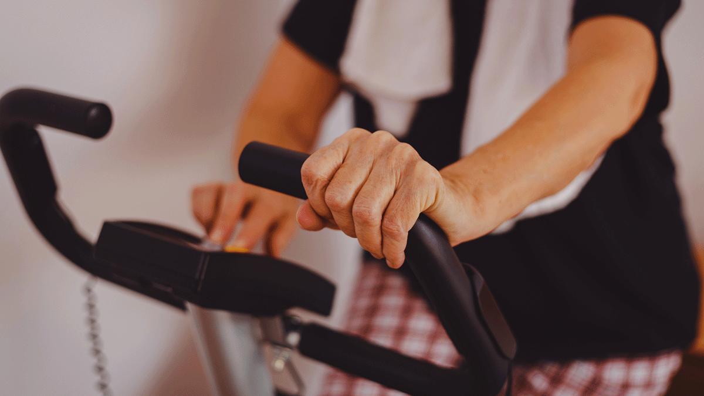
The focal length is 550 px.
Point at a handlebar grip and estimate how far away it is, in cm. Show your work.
Position in the image: (419, 260)
Endpoints: (253, 142), (514, 351)
Size in the image = sqrt((514 - 253)^2 + (351 - 142)^2) = 334 px
True size: about 20.9 cm
Depth = focal length * true size / size in the image = 550 * 20.9 / 334 = 34.4 cm
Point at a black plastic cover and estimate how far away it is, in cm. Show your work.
Position in the image: (210, 272)
Endpoints: (96, 242), (331, 304)
Size in the image = sqrt((331 - 96)^2 + (304 - 242)^2) = 243 px
True size: about 17.9 cm
Depth = focal length * true size / size in the image = 550 * 17.9 / 243 = 40.5 cm
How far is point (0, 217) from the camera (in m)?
0.55
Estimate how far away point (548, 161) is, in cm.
39.1
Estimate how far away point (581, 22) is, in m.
0.52
